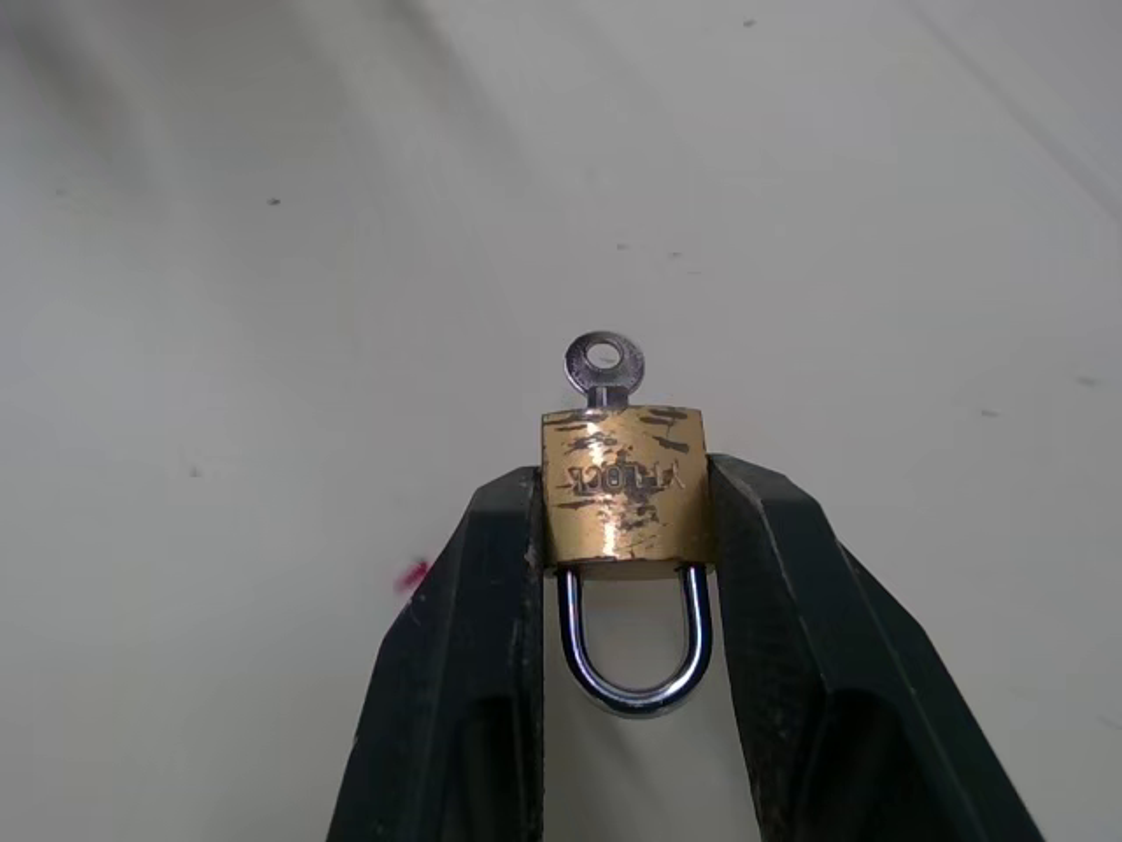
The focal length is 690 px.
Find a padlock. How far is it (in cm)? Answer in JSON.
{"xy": [624, 490], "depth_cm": 9.1}
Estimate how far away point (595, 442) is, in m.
0.094
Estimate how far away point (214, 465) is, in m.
0.121
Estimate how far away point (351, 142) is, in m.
0.165
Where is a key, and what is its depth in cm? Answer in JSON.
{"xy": [603, 369], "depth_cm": 10.6}
